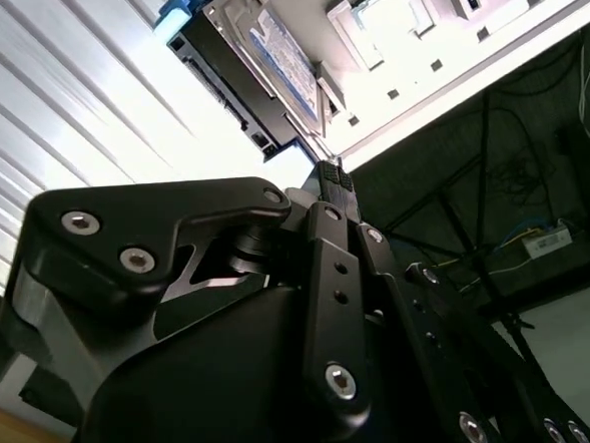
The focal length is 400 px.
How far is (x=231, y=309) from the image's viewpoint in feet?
0.26

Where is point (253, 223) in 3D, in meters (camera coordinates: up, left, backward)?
(0.000, 0.011, -0.108)

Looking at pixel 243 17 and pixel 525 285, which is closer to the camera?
pixel 243 17

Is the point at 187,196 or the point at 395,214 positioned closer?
the point at 187,196

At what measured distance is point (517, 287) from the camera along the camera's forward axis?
5.130 ft

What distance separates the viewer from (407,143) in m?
1.23

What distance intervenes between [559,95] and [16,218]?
4.451 ft

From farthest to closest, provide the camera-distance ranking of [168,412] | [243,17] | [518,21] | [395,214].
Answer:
[395,214]
[518,21]
[243,17]
[168,412]

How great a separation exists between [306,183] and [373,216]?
4.109ft

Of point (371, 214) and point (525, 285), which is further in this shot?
point (525, 285)

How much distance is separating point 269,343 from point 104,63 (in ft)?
1.07

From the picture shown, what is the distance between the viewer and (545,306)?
1575 mm

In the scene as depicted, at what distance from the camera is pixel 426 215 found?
4.467 feet

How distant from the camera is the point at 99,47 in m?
0.31

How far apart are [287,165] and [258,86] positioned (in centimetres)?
4.0

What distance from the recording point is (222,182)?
0.11 meters

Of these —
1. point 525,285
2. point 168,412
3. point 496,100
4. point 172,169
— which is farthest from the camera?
point 525,285

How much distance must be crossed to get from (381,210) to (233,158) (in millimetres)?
1062

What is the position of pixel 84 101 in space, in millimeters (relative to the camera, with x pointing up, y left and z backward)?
(103, 181, -339)

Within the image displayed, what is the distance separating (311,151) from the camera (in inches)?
7.59

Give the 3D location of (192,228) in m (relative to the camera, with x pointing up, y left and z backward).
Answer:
(-0.001, 0.023, -0.091)

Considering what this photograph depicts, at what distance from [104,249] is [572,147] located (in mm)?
1509

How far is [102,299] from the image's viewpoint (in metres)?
0.07
